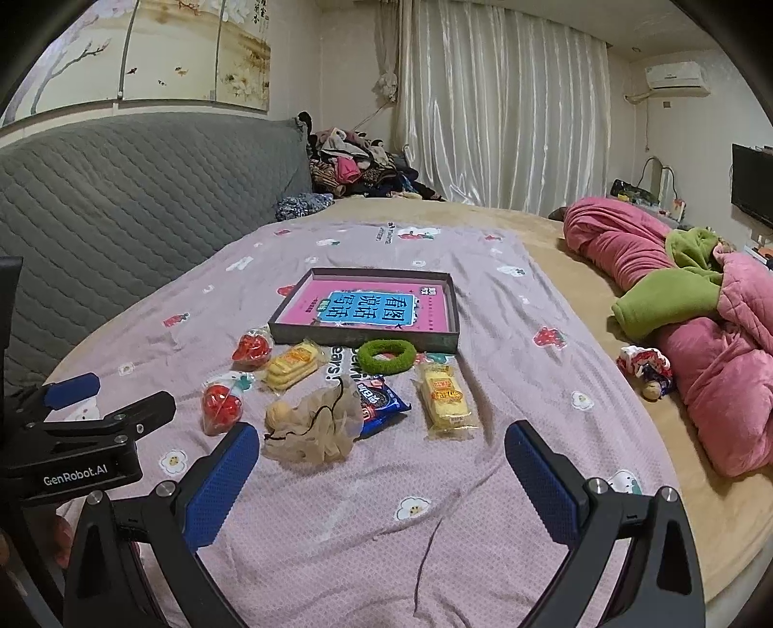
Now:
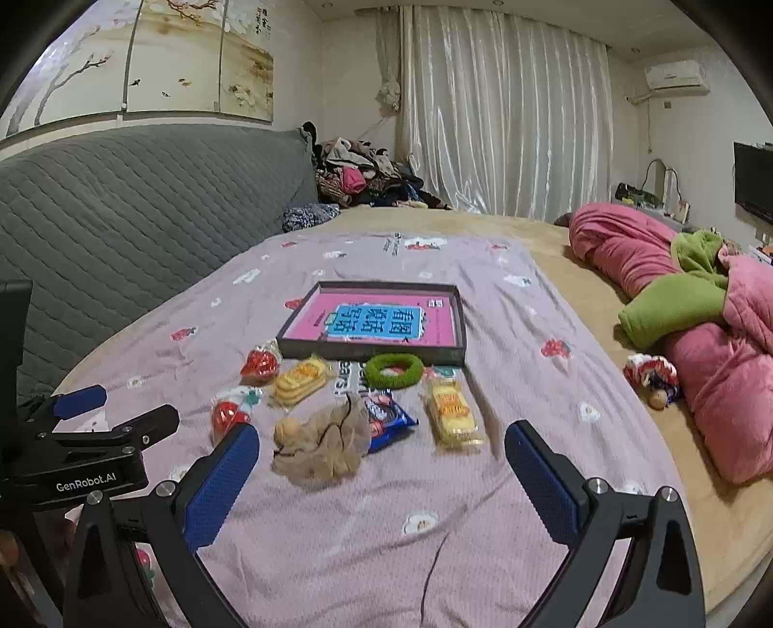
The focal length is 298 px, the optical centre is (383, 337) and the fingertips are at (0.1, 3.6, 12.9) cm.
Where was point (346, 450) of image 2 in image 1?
[337, 434]
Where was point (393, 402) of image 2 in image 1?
[386, 386]
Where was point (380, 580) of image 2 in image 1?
[372, 567]
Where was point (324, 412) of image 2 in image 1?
[315, 396]
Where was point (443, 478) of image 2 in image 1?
[435, 463]
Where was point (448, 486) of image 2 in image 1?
[440, 471]
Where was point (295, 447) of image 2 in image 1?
[286, 431]
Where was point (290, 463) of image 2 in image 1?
[281, 446]
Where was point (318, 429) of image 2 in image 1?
[309, 413]
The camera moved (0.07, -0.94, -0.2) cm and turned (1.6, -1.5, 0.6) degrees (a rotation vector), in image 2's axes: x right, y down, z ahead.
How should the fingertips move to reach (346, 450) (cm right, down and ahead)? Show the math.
In image 1: (337, 434)
Lens distortion: small
Without the rotation = (337, 434) rotated by (-1.6, 1.5, -0.6) degrees = (346, 443)
Disparity in y = 443 - 450 = -7 px, too small to triangulate
Depth by eye ≈ 25.8 cm
Right of the camera ≈ -3.5 cm
Down from the camera ≈ 10.4 cm
Offset = (right, down, depth) - fingertips = (-3.5, 10.4, 25.8) - (0.1, 3.6, 12.9) = (-3.6, 6.8, 12.9) cm
Between the fingers? no
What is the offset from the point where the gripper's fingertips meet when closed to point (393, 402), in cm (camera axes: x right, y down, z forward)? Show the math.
In image 1: (386, 386)
Lens distortion: small
Without the rotation = (386, 386) rotated by (-1.6, 1.5, -0.6) degrees = (394, 395)
Disparity in y = 395 - 402 = -7 px, too small to triangulate
Depth by eye ≈ 33.7 cm
Right of the camera = (x - centre x) * depth / focal length = (393 - 383) * 33.7 / 298 = 1.1 cm
Down from the camera = (y - centre y) * depth / focal length = (402 - 337) * 33.7 / 298 = 7.4 cm
Offset = (right, down, depth) - fingertips = (1.1, 7.4, 33.7) - (0.1, 3.6, 12.9) = (1.0, 3.8, 20.8) cm
Between the fingers? no
